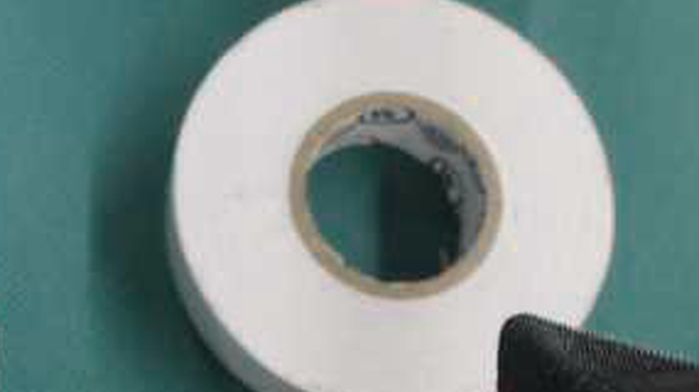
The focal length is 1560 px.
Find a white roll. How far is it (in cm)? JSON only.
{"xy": [415, 72], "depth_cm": 27.1}
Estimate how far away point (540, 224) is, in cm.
26.6
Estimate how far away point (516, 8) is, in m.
0.297
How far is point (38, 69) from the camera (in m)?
0.281
